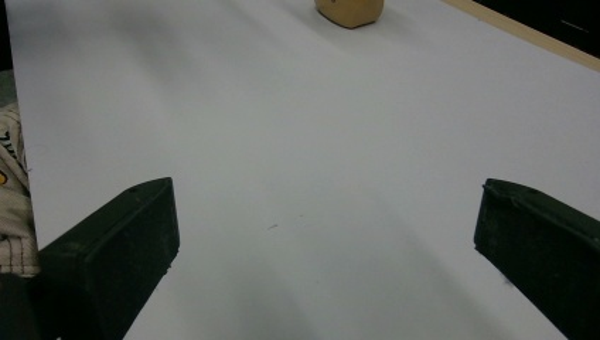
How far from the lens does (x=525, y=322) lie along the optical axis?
159 mm

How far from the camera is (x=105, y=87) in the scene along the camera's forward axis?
0.266 m

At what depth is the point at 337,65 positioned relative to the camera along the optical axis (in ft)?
1.002

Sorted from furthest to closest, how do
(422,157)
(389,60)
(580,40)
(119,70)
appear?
(580,40) > (389,60) > (119,70) > (422,157)

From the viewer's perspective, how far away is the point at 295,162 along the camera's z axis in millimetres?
221

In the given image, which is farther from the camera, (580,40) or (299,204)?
(580,40)

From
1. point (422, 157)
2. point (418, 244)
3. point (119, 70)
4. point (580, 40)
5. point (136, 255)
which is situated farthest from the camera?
point (580, 40)

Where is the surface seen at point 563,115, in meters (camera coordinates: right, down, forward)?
(0.236, -0.048, 0.272)

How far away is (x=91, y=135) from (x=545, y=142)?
357mm

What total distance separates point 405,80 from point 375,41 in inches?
2.86

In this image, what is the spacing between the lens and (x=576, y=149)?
9.63 inches

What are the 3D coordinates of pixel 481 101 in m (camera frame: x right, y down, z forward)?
(0.167, -0.062, 0.280)

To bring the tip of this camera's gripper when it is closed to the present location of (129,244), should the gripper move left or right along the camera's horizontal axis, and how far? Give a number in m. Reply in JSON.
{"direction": "left", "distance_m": 0.046}

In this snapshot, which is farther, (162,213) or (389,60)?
(389,60)

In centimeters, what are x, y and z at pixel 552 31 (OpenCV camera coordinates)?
(121.3, -66.0, 146.5)

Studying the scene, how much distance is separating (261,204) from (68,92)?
0.201 metres

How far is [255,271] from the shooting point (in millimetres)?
169

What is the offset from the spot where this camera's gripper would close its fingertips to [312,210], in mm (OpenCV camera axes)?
(-1, 19, 84)

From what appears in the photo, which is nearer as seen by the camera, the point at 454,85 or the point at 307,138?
the point at 307,138

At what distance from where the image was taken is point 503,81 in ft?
0.994

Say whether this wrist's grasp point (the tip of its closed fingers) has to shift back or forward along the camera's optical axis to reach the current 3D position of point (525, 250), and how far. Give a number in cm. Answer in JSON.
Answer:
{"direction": "back", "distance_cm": 3.8}

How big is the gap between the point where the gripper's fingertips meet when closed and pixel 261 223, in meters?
0.087

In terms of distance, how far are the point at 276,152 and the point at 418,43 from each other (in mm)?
229

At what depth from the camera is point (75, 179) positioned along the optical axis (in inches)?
7.96

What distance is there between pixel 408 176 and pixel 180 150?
0.165m

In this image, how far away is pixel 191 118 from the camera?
0.245 m

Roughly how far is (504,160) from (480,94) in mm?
85
